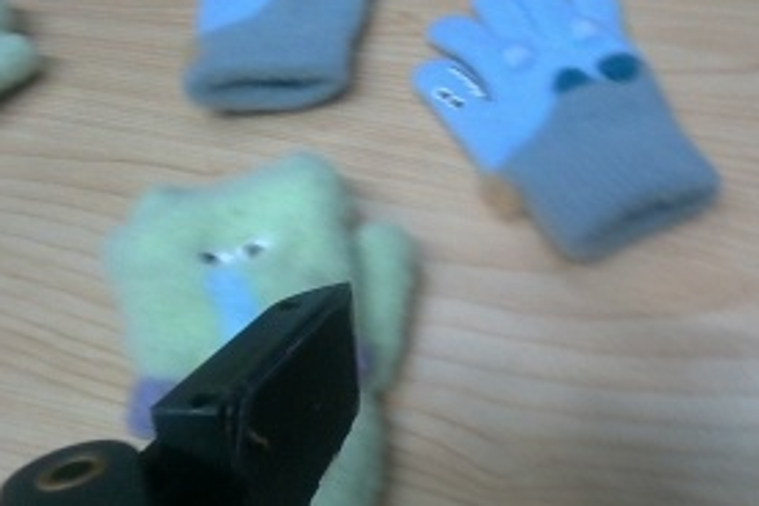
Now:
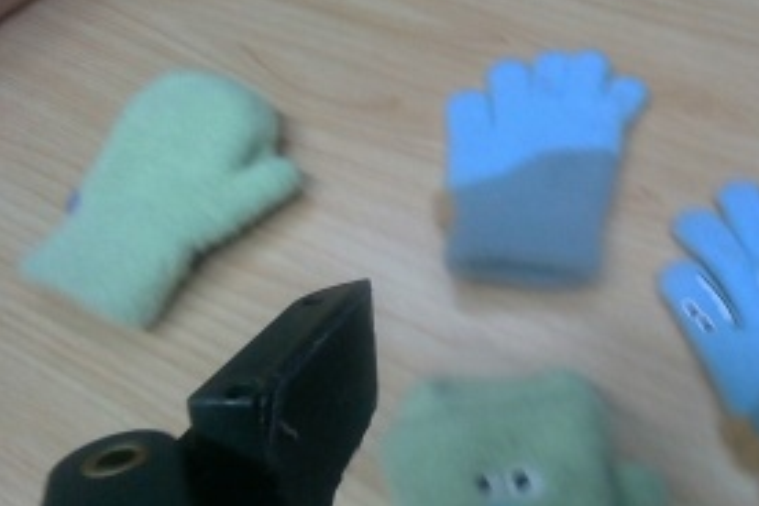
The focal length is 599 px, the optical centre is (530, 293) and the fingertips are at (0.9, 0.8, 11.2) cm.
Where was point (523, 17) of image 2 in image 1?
out of view
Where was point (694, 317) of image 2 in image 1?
[445, 99]
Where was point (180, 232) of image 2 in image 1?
out of view
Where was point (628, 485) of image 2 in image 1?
[367, 243]
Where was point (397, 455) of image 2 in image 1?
[116, 252]
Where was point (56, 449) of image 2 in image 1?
out of view
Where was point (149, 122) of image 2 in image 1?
out of view
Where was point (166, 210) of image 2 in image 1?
out of view
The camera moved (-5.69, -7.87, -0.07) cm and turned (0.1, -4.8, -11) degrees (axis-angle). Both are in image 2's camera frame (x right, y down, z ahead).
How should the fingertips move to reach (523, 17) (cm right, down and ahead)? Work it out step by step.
Match in image 1: out of view, so can't triangulate
Estimated depth ≈ 30.9 cm
Right of the camera = (x - centre x) * depth / focal length = (523 - 530) * 30.9 / 599 = -0.4 cm
Down from the camera = (y - centre y) * depth / focal length = (17 - 293) * 30.9 / 599 = -14.2 cm
Offset = (right, down, depth) - fingertips = (-0.4, -14.2, 30.9) - (0.9, 0.8, 11.2) = (-1.3, -15.0, 19.7) cm
Would the fingertips close on that exact spot? no
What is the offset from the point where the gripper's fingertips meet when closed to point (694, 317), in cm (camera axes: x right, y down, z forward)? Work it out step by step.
Match in image 1: (445, 99)
Lens distortion: small
Without the rotation = (445, 99) rotated by (-0.1, 4.8, 11) degrees = (534, 93)
Parallax in y = 93 - 317 = -224 px
Pixels from centre = 93 - 293 = -200 px
Depth = (focal length * move down - pixels from centre * move ahead) / parallax = (599 * (-7.87) - (-200) * (-0.07)) / (-224) = (-4714.13 - 14) / (-224) = -4728.13 / (-224) = 21.1 cm
Right of the camera = (x - centre x) * depth / focal length = (694 - 530) * 21.1 / 599 = 5.8 cm
Down from the camera = (y - centre y) * depth / focal length = (317 - 293) * 21.1 / 599 = 0.8 cm
Offset = (right, down, depth) - fingertips = (5.8, 0.8, 21.1) - (0.9, 0.8, 11.2) = (4.9, 0.0, 9.9) cm
Would the fingertips close on that exact spot? no
